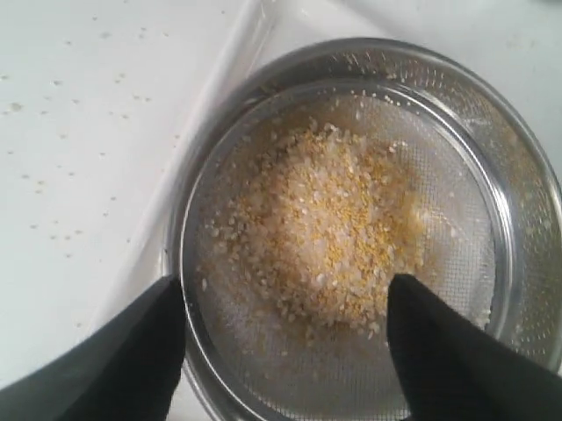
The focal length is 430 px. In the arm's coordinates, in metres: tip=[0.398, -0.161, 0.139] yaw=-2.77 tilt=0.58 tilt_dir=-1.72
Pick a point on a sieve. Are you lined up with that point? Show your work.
Sieve: pixel (387, 88)
Spot straight below the gripper: (214, 279)
Gap right in the image: about 0.091 m
Gap up in the image: about 0.107 m
Image right, in the arm's axes = (cos(yaw), sin(yaw)) = (cos(-2.77), sin(-2.77)) = (-0.932, -0.363)
Image up, in the arm's axes = (-sin(yaw), cos(yaw)) = (0.363, -0.932)
Move = gap right * image right + gap up * image up = 0.091 * (-0.932, -0.363) + 0.107 * (0.363, -0.932) = (-0.046, -0.133) m
Goal = tip + move = (0.398, -0.161) + (-0.046, -0.133) = (0.352, -0.294) m
Distance to move = sqrt((-0.046)^2 + (-0.133)^2) = 0.141 m
Lined up (within 0.02 m)? 0.141 >= 0.02, so no
